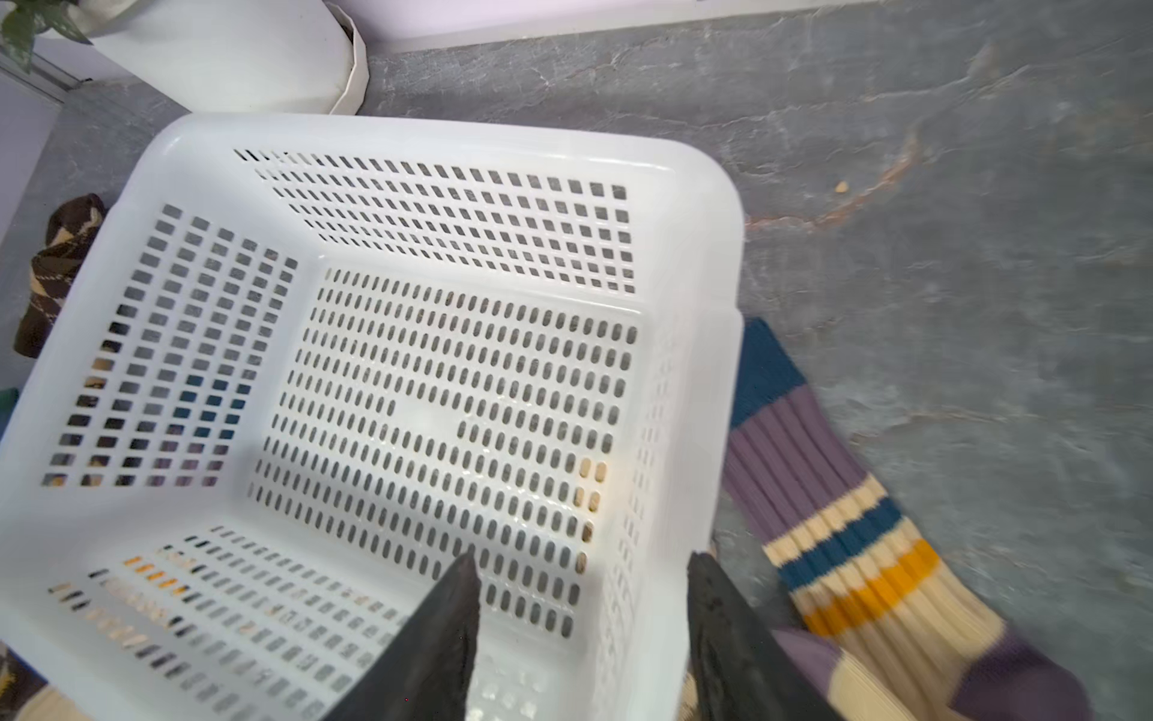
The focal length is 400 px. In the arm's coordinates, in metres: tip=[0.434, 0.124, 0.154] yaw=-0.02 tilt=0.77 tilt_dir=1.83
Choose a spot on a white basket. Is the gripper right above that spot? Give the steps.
White basket: at (390, 351)
Spot straight below the gripper: (645, 518)
Gap right in the image: about -0.173 m
Gap up in the image: about 0.098 m
Image right, in the arm's axes = (cos(yaw), sin(yaw)) = (cos(-0.02), sin(-0.02)) = (1.000, -0.020)
Image up, in the arm's axes = (-sin(yaw), cos(yaw)) = (0.020, 1.000)
Move = gap right * image right + gap up * image up = -0.173 * (1.000, -0.020) + 0.098 * (0.020, 1.000) = (-0.171, 0.101) m
Target = tip + move = (0.434, 0.124) + (-0.171, 0.101) = (0.263, 0.225) m
Distance to move = sqrt((-0.171)^2 + 0.101^2) = 0.199 m
Lined up (within 0.02 m)? 0.199 >= 0.02, so no
